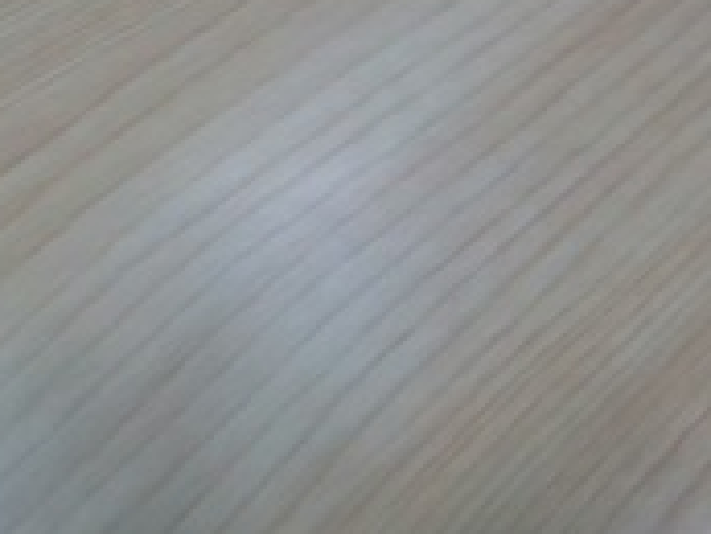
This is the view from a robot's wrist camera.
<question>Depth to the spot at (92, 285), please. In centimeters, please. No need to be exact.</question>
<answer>It's 13 cm away.</answer>
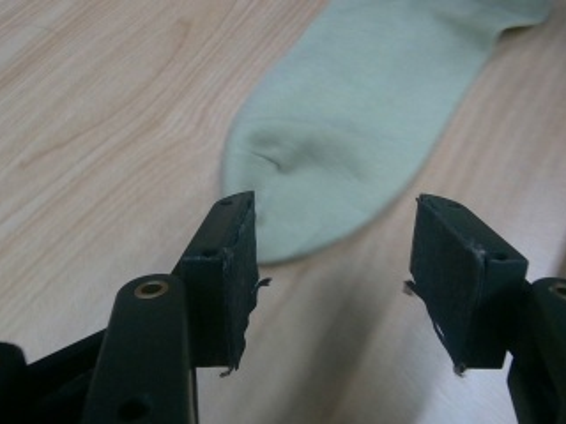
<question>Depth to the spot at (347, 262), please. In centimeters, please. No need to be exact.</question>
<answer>It's 13 cm away.</answer>
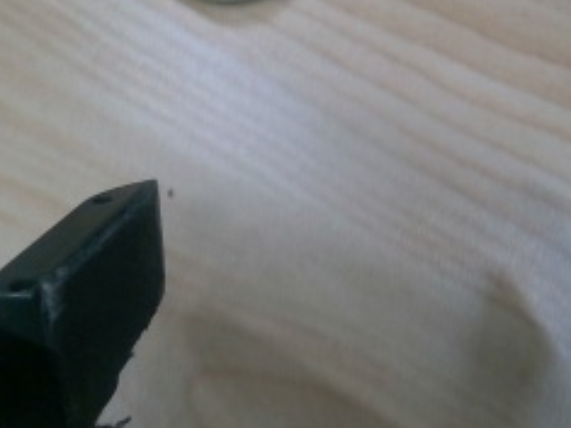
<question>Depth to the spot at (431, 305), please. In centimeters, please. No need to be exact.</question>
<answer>It's 11 cm away.</answer>
